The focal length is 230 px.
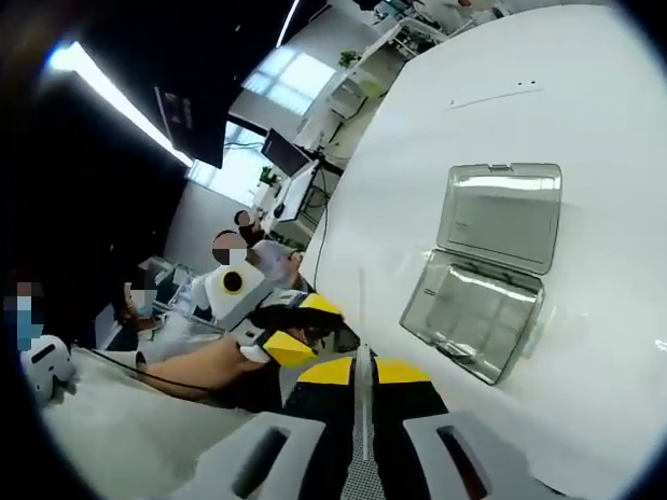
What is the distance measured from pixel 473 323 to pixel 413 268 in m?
0.154

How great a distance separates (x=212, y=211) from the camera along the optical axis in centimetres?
375.5

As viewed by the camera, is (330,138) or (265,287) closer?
(265,287)

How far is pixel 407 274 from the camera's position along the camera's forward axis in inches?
14.97

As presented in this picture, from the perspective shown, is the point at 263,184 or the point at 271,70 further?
the point at 271,70

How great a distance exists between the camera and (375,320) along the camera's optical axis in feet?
1.324

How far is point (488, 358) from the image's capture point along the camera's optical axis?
19.9 cm

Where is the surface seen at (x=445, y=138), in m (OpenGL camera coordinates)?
(0.244, 0.254, -0.419)

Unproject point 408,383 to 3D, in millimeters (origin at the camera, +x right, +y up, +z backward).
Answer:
(28, -52, -74)

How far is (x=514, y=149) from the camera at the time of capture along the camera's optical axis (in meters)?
0.253

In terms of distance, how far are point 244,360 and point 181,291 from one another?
8.130 feet

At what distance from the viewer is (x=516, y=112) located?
256 millimetres

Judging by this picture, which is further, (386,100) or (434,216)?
(386,100)

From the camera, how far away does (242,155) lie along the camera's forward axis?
3762 millimetres

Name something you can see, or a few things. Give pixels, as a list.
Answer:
- clear plastic box (474, 315)
- white table (596, 124)
- thin pale divider (364, 387)

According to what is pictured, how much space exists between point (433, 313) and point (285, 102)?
15.639 feet

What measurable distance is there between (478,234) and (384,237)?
255 mm

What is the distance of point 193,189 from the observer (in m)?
3.557
